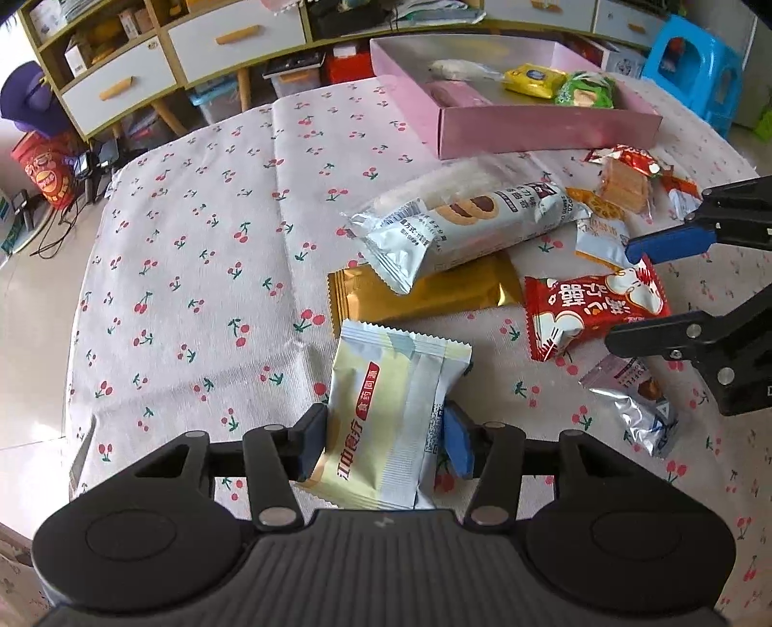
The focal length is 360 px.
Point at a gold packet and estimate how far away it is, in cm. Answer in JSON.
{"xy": [424, 294], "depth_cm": 18.3}
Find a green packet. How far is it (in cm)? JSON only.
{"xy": [586, 89], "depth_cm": 24.2}
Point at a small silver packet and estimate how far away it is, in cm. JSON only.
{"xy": [632, 405], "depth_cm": 14.1}
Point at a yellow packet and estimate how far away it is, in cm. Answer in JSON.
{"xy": [533, 80], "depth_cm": 28.2}
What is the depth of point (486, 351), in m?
0.177
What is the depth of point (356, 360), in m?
0.161
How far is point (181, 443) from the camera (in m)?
0.084
